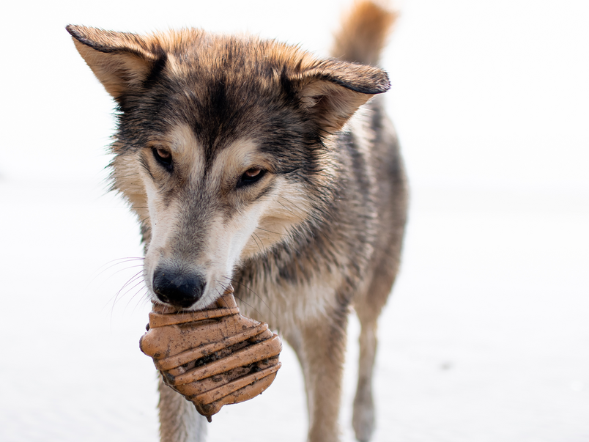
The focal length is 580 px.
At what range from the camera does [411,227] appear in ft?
46.4

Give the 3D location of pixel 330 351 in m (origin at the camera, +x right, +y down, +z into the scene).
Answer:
(0.18, 0.67, 3.00)

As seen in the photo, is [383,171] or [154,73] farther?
[383,171]

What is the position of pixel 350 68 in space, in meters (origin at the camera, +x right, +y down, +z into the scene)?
(0.24, -0.64, 2.44)

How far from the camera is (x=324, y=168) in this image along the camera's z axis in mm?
2615

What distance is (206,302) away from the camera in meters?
2.06

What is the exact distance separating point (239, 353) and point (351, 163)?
1.28 meters

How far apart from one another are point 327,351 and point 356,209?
742 mm

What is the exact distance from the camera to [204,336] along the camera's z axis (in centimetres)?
211

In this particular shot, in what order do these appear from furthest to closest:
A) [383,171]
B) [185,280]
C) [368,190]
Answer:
[383,171] → [368,190] → [185,280]

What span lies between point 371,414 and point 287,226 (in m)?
1.96

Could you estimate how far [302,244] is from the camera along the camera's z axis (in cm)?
274

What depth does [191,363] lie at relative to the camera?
6.82 ft

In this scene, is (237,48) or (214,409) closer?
(214,409)

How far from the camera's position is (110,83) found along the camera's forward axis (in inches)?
97.8

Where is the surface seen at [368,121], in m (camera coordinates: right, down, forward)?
(0.47, -0.64, 3.72)

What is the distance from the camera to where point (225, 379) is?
2.13 metres

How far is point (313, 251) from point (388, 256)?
1.56 meters

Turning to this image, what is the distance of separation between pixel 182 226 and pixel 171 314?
0.32m

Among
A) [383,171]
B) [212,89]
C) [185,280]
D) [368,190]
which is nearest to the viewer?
[185,280]

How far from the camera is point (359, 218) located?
3.05 m

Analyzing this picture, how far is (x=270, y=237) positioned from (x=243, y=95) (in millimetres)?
643

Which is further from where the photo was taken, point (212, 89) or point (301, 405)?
point (301, 405)
